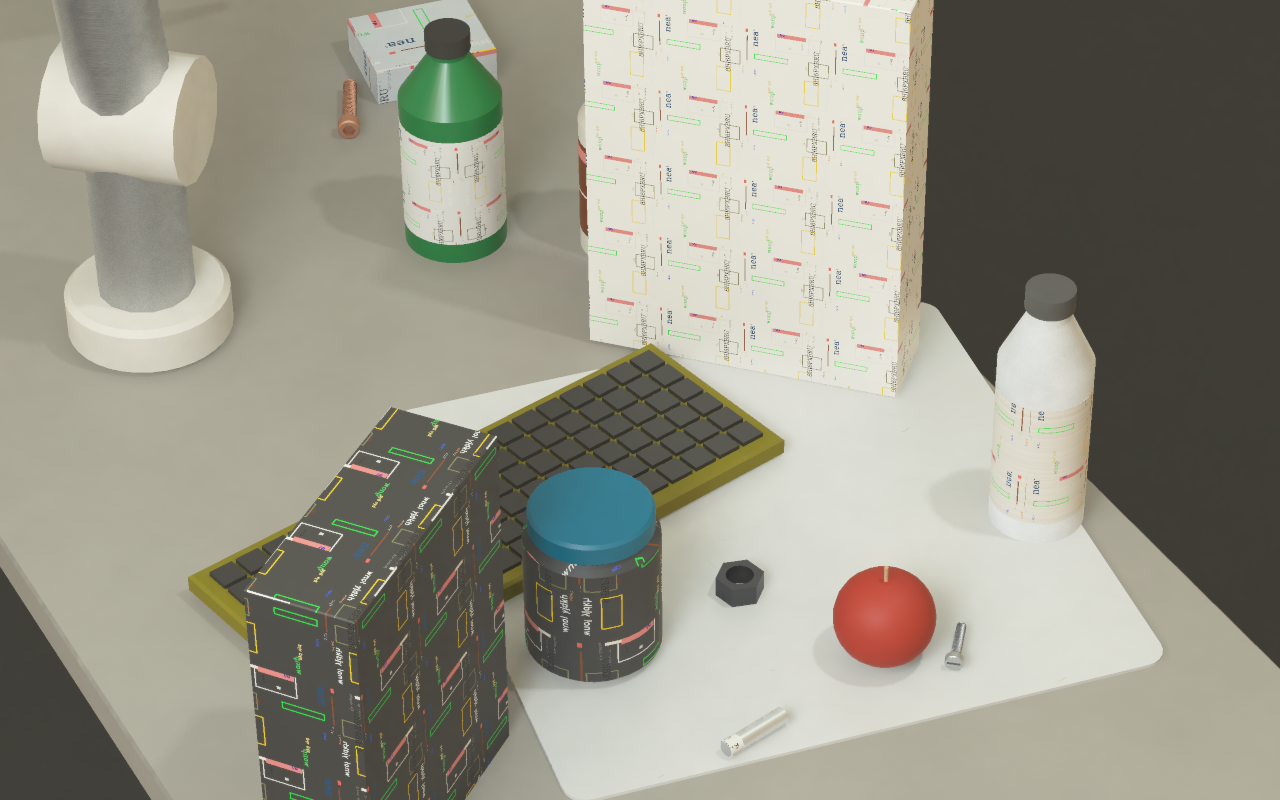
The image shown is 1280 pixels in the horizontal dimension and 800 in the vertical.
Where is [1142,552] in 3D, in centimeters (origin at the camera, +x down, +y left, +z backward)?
(9.2, -30.4, -238.7)

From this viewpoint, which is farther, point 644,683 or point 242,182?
point 242,182

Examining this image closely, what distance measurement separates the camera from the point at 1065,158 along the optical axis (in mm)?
4233

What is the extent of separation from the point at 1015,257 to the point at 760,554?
1753mm

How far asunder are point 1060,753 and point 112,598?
1.877ft

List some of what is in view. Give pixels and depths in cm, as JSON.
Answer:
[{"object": "nut", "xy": [739, 575], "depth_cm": 236.1}, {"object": "bolt", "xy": [955, 654], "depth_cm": 229.5}]

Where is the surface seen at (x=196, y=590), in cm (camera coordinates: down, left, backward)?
(11.3, 26.4, -235.3)

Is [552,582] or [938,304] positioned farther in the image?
[938,304]

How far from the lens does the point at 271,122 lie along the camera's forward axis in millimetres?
2759

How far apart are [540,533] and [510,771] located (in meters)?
0.136

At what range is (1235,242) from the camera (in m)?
4.110

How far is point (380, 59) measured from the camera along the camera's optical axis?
277.0 centimetres

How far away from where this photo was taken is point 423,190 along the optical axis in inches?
102.22

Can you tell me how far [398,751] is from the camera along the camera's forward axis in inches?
83.03

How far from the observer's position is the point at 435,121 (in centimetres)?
255.8

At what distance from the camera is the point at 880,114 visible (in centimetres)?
237.6

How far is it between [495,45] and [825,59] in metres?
0.519

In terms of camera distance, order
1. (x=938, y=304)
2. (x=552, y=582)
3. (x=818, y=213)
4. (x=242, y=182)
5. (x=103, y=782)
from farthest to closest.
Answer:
(x=938, y=304), (x=103, y=782), (x=242, y=182), (x=818, y=213), (x=552, y=582)
